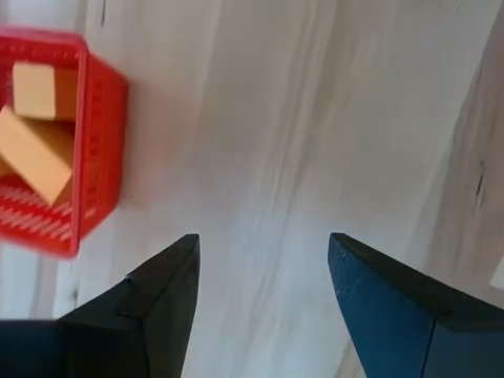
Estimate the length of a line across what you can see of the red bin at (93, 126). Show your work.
Physical size ≈ 12.2 cm
Edge pixels: (0, 239), (16, 26)
Size in pixels = √((16 − 0)² + (239 − 26)²) = 214 px
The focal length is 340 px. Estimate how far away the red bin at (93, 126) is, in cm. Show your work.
Distance = focal length × physical size ÷ size in pixels = 340 × 12.2 ÷ 214 = 19.4 cm
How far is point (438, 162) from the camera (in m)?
0.174
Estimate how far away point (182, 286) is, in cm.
8.1
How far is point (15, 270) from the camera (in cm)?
26.7
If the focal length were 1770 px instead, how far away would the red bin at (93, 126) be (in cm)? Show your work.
Distance = focal length × physical size ÷ size in pixels = 1770 × 12.2 ÷ 214 = 100.9 cm
